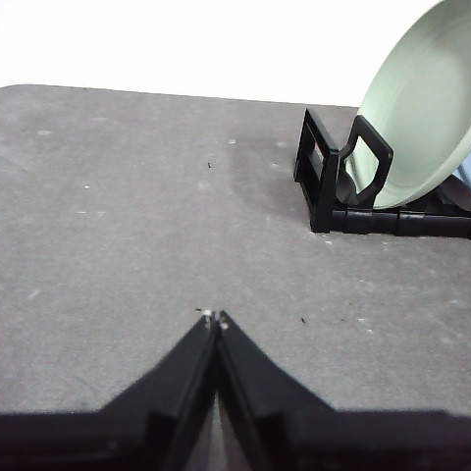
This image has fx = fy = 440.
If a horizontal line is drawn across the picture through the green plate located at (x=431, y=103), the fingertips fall below it.
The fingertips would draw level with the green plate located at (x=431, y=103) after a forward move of 32.1 centimetres.
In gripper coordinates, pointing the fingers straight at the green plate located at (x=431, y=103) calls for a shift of 20.1 centimetres right and 4.1 centimetres up.
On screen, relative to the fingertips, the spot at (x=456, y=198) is higher.
